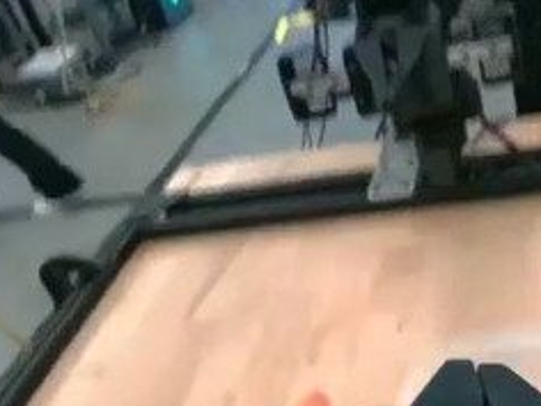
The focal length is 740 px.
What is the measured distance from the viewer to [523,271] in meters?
0.625

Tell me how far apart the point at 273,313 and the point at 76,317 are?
0.214m

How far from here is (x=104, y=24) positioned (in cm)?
446.2

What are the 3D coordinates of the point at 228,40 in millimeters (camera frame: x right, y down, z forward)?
(-217, -927, 4493)

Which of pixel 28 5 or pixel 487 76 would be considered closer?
pixel 487 76

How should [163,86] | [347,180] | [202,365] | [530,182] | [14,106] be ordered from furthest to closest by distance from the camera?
[14,106] > [163,86] > [347,180] > [530,182] > [202,365]

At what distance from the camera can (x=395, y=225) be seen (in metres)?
0.757

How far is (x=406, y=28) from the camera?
55.4 cm

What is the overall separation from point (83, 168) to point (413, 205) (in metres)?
2.846

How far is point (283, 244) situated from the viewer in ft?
2.611

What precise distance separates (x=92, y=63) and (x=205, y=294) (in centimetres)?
383.7

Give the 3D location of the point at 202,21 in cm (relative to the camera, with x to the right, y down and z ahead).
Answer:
(-39.6, -113.5, 498.4)

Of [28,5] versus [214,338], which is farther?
[28,5]

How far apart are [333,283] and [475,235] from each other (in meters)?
0.144

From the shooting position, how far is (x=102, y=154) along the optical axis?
11.578 feet

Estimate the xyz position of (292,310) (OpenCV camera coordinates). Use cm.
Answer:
(2.1, 9.9, 68.8)

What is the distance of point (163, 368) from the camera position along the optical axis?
67.6 centimetres

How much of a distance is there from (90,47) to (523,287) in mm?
4086

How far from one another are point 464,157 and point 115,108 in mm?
3406

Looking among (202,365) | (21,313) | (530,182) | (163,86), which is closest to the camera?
(202,365)

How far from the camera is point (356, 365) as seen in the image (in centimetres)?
59.2

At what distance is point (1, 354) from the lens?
7.740ft

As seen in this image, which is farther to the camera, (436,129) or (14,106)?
(14,106)
